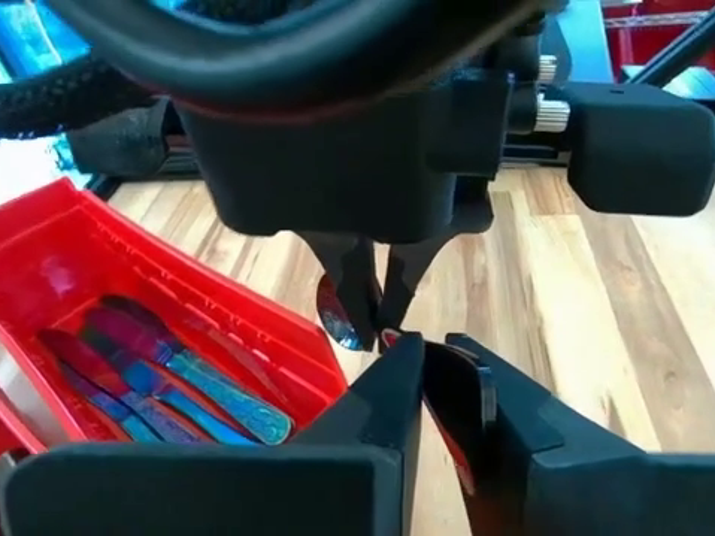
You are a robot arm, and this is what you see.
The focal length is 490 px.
farther from viewpoint pixel <305, 341> vs pixel <648, 308>: pixel <648, 308>
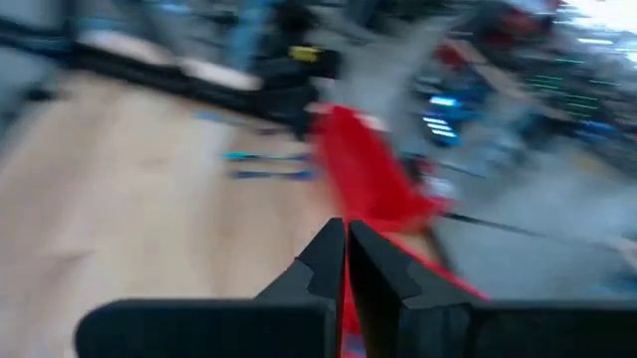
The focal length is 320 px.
farther from viewpoint pixel <90, 48> vs pixel <529, 89>: pixel <529, 89>
